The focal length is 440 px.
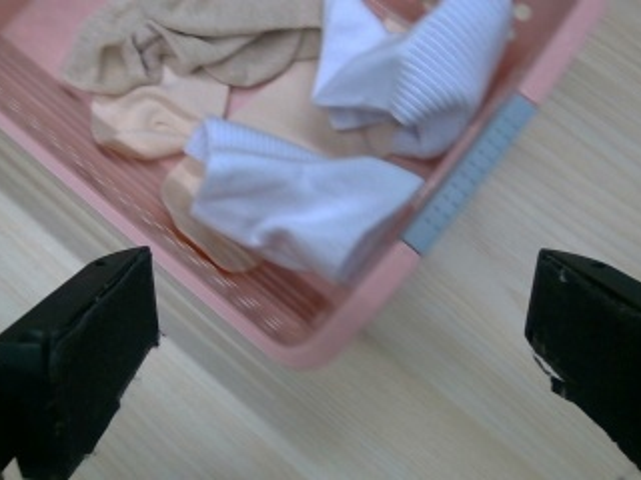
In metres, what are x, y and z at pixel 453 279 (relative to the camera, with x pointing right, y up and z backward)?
(0.075, -0.022, -0.249)

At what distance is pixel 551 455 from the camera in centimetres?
23.4

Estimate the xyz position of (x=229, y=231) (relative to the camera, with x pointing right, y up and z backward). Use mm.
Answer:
(-46, 5, -220)

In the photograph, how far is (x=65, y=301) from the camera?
2.73 inches

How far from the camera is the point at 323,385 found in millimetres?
237

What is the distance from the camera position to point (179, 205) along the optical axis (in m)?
0.240

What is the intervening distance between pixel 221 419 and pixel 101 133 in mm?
177

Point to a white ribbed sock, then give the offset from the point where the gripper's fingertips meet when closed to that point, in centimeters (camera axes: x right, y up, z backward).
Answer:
(301,207), offset (-1.4, 2.2, -9.3)

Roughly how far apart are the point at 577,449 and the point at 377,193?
176 millimetres

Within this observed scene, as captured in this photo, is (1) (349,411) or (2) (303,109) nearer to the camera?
(1) (349,411)

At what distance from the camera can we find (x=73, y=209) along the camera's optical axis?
0.821 feet

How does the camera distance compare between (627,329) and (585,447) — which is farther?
(585,447)

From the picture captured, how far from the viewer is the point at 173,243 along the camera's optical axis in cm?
22.8

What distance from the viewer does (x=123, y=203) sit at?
23.4 centimetres

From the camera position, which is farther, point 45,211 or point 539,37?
point 45,211

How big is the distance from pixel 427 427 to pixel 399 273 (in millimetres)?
115

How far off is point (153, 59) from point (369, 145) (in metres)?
0.138

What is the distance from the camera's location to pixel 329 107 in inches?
8.92
